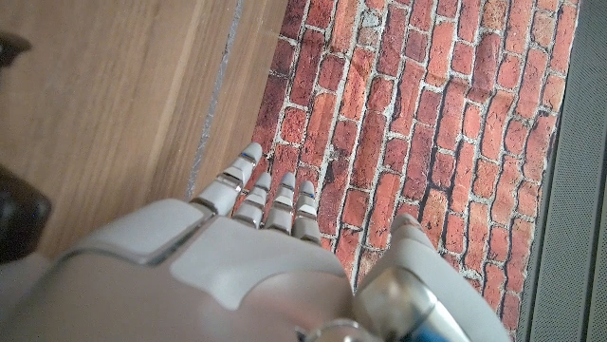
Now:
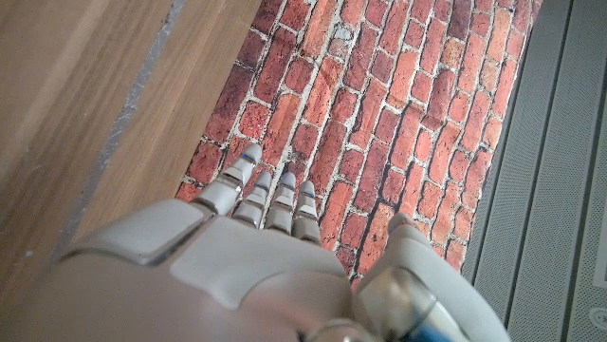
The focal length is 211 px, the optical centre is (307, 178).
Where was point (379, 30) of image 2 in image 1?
[408, 8]
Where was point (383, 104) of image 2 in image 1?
[422, 84]
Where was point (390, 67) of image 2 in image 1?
[425, 45]
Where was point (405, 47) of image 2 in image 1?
[439, 20]
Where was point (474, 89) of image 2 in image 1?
[526, 48]
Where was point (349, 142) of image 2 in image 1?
[390, 130]
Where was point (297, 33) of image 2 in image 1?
[324, 31]
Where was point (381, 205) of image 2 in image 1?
[432, 191]
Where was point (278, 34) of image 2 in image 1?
[306, 36]
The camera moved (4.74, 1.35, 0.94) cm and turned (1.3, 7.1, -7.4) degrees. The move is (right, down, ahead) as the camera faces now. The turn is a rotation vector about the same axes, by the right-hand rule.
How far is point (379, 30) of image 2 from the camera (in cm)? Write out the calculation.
Match in image 1: (408, 8)
Lens distortion: small, but non-square pixels can throw off triangulation
Estimated depth ~ 62.5 cm
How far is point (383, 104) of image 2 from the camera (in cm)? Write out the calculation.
Match in image 1: (422, 84)
Lens distortion: small, but non-square pixels can throw off triangulation
Estimated depth ~ 60.5 cm
